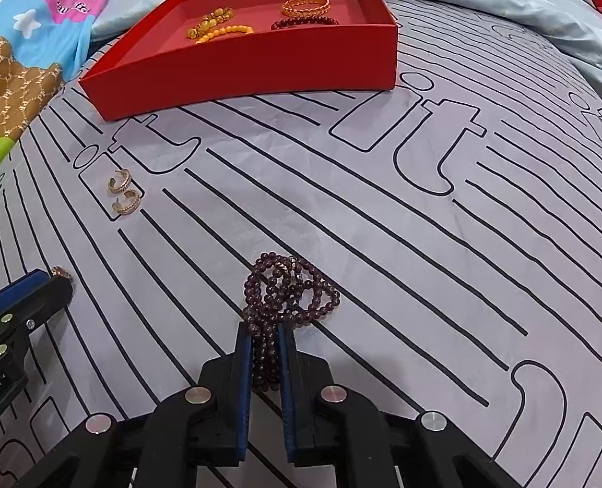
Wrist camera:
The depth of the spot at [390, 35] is 16.6 centimetres.
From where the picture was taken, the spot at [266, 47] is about 18.1 centimetres away.
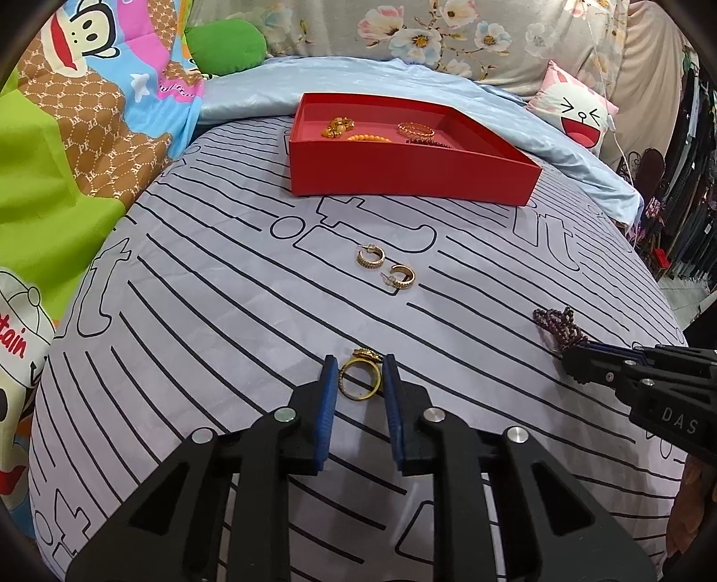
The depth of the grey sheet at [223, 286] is 15.5 centimetres.
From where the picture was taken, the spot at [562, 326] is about 14.5 centimetres away.
